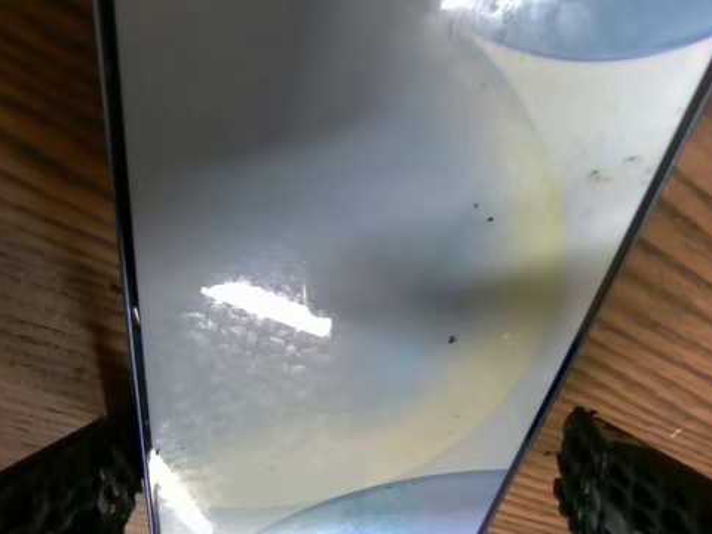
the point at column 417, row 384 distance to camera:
9.4 cm
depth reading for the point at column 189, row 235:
7.4 cm
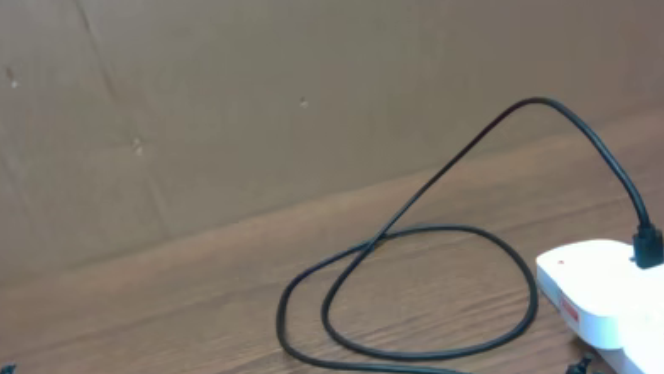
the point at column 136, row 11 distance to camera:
55.4 cm
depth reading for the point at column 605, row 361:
32.9 cm
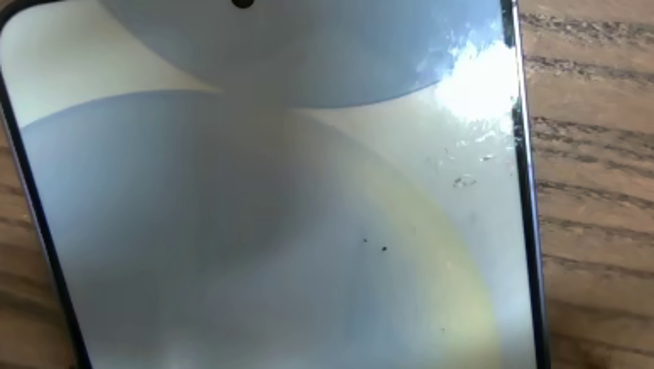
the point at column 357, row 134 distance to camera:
8.7 cm
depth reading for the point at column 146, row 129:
8.8 cm
